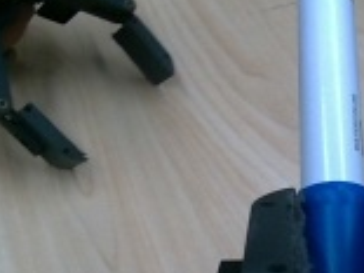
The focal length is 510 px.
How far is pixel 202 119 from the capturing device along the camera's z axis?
0.324 metres

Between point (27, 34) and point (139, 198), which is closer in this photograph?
point (139, 198)

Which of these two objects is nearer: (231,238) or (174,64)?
(231,238)

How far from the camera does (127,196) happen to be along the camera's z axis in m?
0.288

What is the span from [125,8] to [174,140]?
82 millimetres

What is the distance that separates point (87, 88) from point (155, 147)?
0.067 metres

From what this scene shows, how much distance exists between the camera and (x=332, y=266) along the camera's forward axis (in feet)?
0.279

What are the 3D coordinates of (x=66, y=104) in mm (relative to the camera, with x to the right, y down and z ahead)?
(-67, -18, 337)

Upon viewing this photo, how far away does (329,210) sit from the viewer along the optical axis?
90 mm

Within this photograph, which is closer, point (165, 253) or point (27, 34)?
point (165, 253)

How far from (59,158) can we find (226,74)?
126 mm

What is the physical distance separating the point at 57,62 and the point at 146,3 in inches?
3.35

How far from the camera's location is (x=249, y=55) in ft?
1.194

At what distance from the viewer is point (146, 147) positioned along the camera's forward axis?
311mm

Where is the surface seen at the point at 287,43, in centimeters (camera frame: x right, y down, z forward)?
(7.6, -6.7, 37.0)

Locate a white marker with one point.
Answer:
(332, 66)

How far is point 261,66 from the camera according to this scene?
1.165 feet

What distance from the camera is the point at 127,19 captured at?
327 mm
